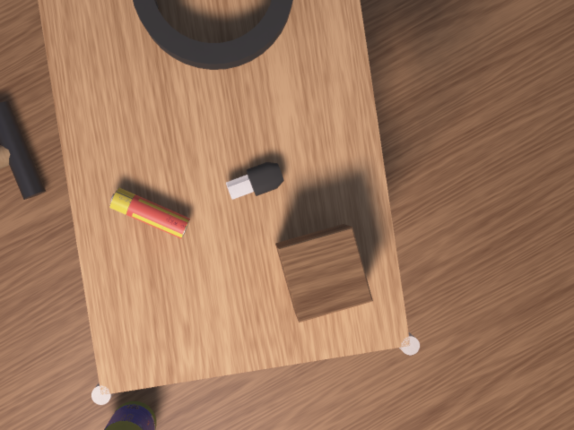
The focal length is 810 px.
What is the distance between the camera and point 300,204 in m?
0.530

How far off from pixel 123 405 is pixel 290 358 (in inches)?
18.51

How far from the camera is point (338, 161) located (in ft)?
1.739

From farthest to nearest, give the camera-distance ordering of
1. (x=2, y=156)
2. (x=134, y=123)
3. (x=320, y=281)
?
1. (x=2, y=156)
2. (x=134, y=123)
3. (x=320, y=281)

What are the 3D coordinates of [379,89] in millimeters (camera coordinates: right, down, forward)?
(110, -149, 954)

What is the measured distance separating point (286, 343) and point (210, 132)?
148 millimetres

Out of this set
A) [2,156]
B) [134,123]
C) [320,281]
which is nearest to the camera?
[320,281]

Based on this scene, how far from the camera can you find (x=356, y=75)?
1.736 ft

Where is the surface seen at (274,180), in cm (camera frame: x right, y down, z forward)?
(-0.8, -2.2, 51.6)

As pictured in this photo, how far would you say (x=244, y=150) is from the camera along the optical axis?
0.527 meters

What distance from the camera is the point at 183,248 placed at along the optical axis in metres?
0.527

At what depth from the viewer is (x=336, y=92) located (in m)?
0.529

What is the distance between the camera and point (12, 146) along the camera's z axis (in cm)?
91.0

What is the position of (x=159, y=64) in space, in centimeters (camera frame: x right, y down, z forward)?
(-8.3, -9.8, 52.3)

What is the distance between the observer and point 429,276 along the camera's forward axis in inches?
37.95

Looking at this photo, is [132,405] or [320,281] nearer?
[320,281]

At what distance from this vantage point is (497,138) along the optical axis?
0.963 metres

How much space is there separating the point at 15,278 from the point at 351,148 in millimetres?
557

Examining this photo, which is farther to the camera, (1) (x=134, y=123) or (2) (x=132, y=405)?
(2) (x=132, y=405)

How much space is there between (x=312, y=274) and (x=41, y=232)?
0.546 m

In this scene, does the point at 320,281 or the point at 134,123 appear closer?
the point at 320,281

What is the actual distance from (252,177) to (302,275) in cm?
7.4

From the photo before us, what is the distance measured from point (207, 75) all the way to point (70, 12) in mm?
96
